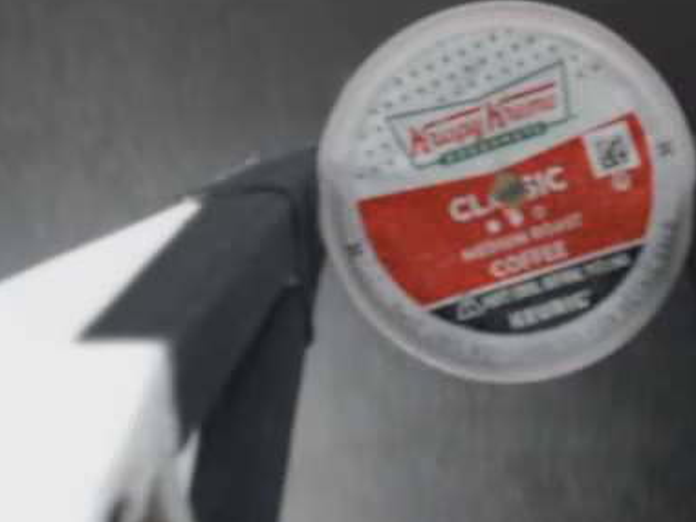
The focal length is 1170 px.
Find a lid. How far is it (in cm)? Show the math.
Pixel: (508, 169)
Endpoints: (507, 2), (507, 381)
Size in the image = 381 − 2 = 379 px
Real size ≈ 3.8 cm
Distance = focal length × real size ÷ size in the image = 1170 × 3.8 ÷ 379 = 11.7 cm
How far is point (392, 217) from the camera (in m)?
0.118
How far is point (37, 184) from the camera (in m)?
0.351
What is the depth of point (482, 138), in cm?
11.6
